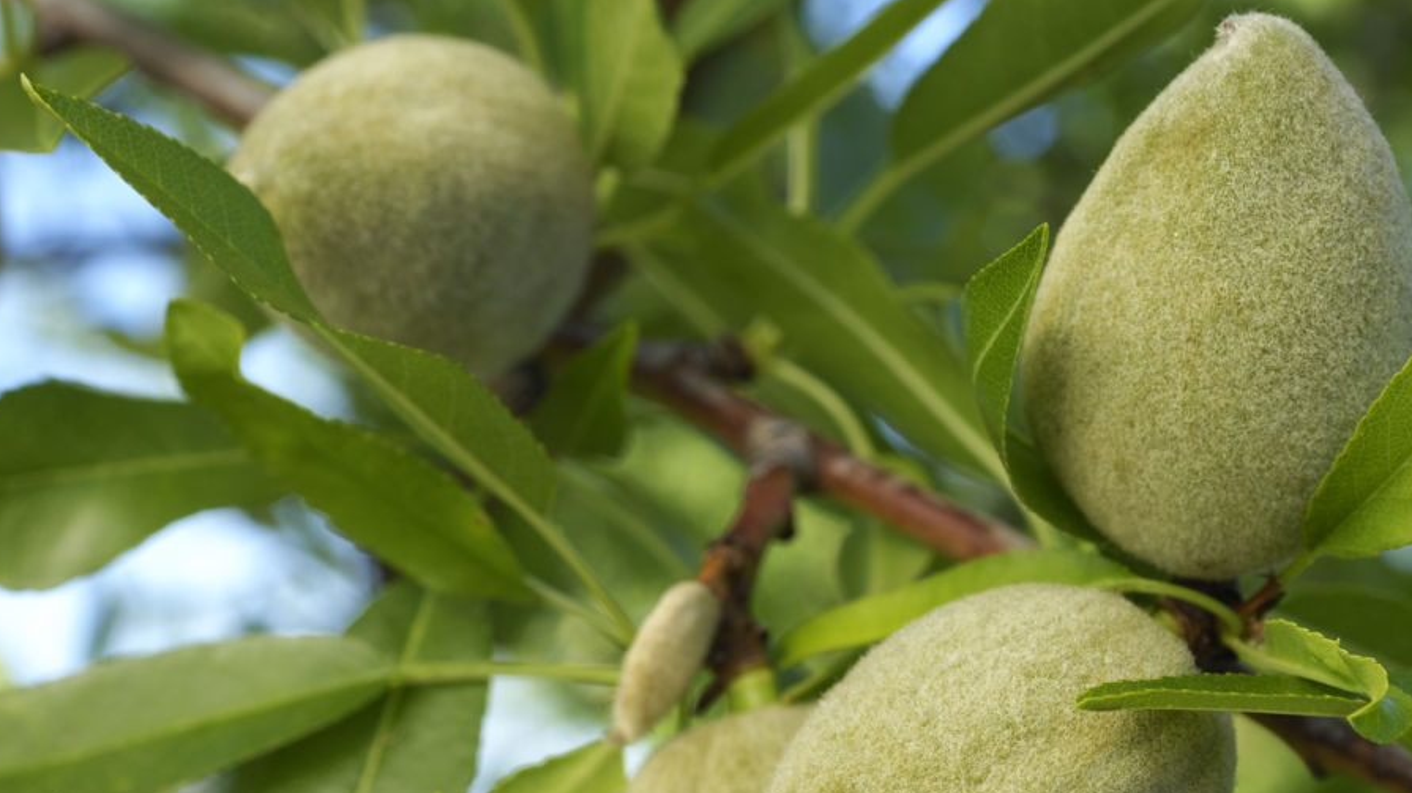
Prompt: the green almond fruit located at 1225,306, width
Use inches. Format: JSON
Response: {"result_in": 1.0}

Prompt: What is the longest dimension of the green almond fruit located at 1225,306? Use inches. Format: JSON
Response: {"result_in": 1.4}

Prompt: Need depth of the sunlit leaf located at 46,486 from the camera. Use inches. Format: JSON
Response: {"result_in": 7.8}

